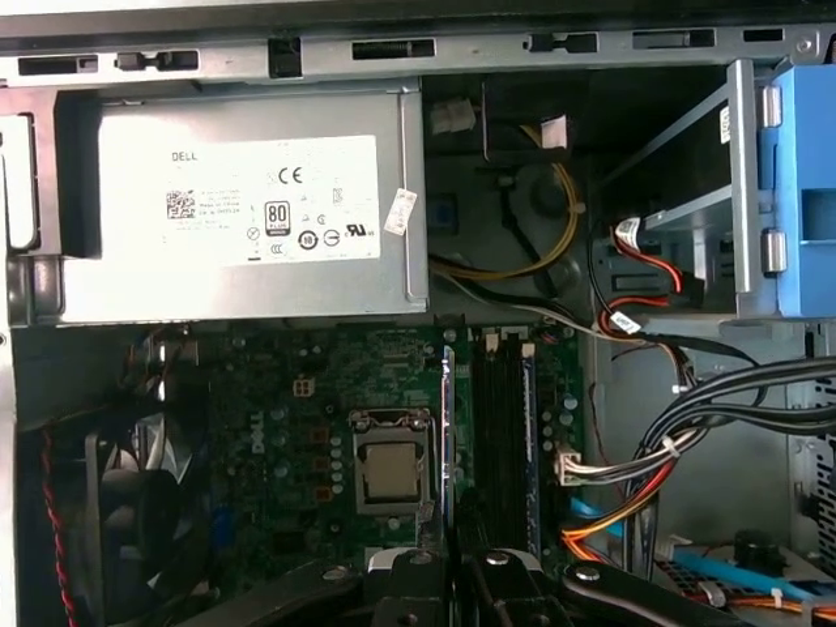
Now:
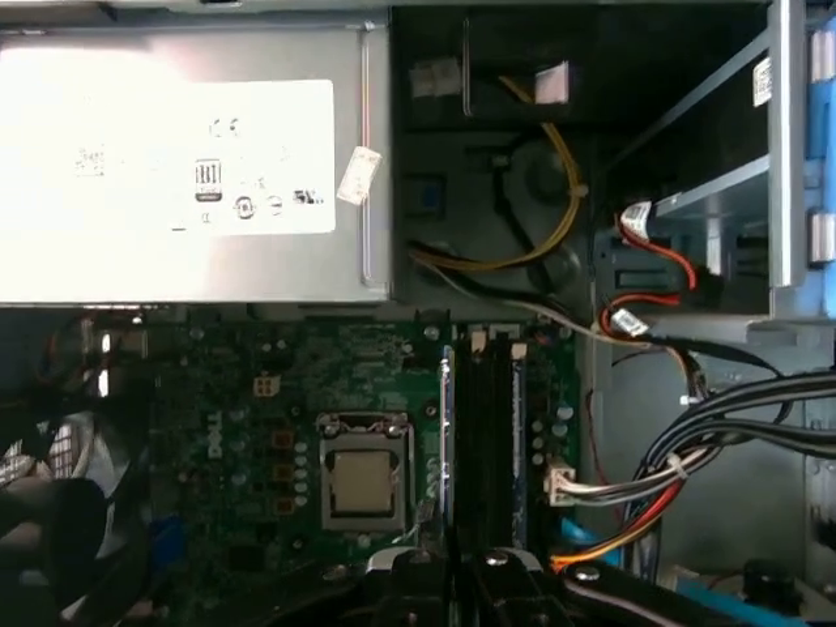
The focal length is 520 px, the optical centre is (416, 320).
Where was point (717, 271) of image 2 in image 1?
[702, 274]
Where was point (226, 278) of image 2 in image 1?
[293, 298]
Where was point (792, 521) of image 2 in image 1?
[777, 496]
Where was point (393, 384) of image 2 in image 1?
[416, 383]
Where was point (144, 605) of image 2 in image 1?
[203, 584]
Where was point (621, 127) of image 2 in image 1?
[613, 148]
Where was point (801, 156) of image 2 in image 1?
[755, 187]
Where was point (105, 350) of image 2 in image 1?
[162, 359]
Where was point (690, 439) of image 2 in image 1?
[681, 422]
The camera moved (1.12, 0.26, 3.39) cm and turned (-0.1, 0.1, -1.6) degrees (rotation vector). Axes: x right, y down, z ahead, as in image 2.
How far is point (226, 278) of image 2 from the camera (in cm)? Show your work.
Match in image 1: (293, 298)
Lens distortion: small
Corrected for the turn = (293, 298) rotated by (0.1, -0.1, 1.6) degrees = (293, 294)
Parallax in x = 293 - 226 = 67 px
Pixels from centre = 293 - 416 = -123 px
Depth = (focal length * move right - pixels from centre * move ahead) / parallax = (520 * 1.12 - (-123) * 3.39) / 67 = (582.4 - (-416.97)) / 67 = 999.37 / 67 = 14.9 cm
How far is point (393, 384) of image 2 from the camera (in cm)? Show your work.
Match in image 1: (416, 383)
Lens distortion: small
Corrected for the turn = (416, 383) rotated by (0.1, -0.1, 1.6) degrees = (413, 382)
Parallax in x = 413 - 393 = 20 px
Pixels from centre = 413 - 416 = -3 px
Depth = (focal length * move right - pixels from centre * move ahead) / parallax = (520 * 1.12 - (-3) * 3.39) / 20 = (582.4 - (-10.17)) / 20 = 592.57 / 20 = 29.6 cm
